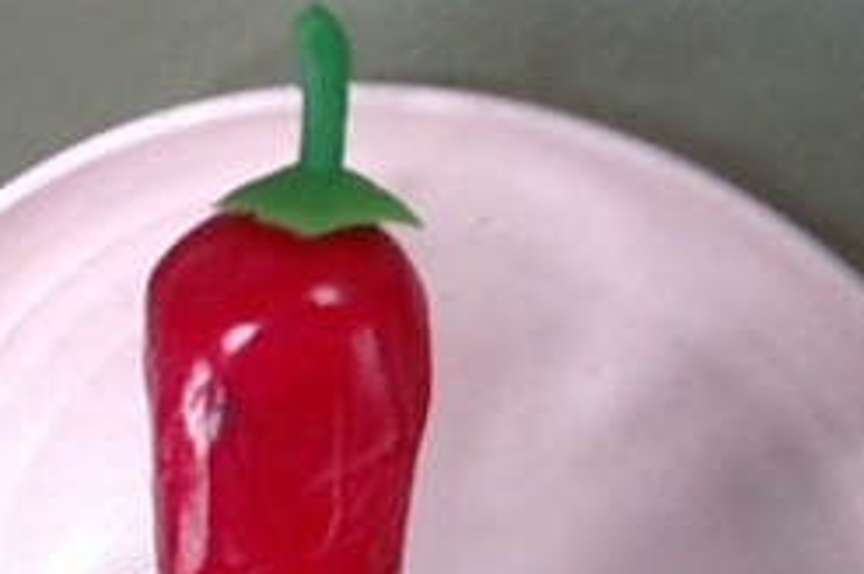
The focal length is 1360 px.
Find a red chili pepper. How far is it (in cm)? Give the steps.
Location: (288, 484)
Edges: (155, 491), (411, 491)
Size in pixels = 411 - 155 = 256 px
Physical size ≈ 2.6 cm
Depth = focal length · physical size / size in pixels = 1360 · 2.6 / 256 = 13.8 cm
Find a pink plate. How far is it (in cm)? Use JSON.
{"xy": [743, 484], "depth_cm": 19.5}
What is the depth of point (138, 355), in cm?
21.6
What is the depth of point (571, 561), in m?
0.204
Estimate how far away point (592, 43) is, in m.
0.201
